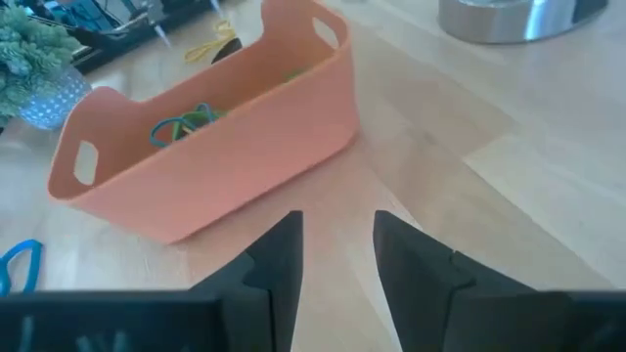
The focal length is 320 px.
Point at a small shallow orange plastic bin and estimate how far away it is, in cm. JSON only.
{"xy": [161, 191], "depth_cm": 18.8}
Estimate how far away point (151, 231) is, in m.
0.209
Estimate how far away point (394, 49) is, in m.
0.308
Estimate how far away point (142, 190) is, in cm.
18.0
